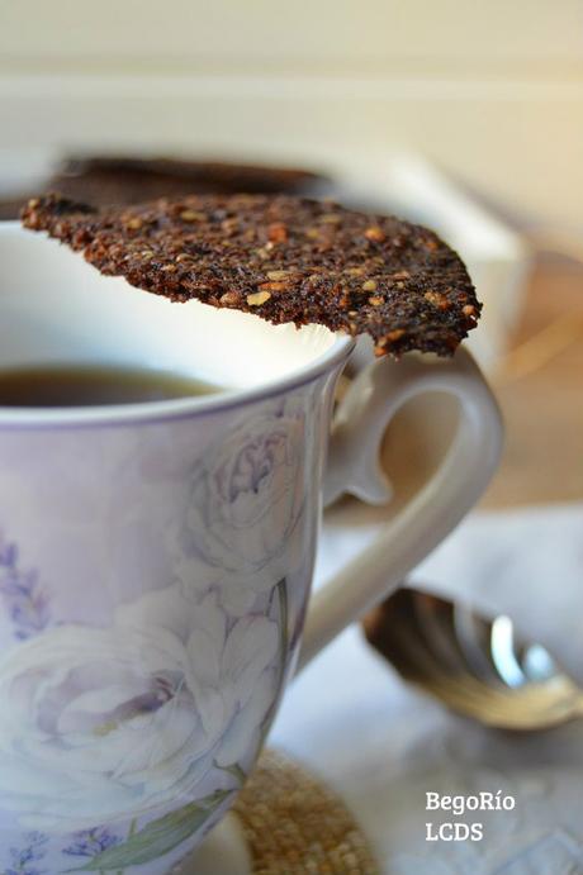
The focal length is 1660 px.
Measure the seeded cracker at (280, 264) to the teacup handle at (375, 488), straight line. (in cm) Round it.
about 5 centimetres
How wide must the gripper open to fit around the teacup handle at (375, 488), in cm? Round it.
about 3 centimetres
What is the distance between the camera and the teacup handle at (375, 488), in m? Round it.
about 0.31 metres
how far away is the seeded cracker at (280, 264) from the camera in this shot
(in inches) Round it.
about 11 inches
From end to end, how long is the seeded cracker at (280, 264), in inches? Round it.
about 3 inches
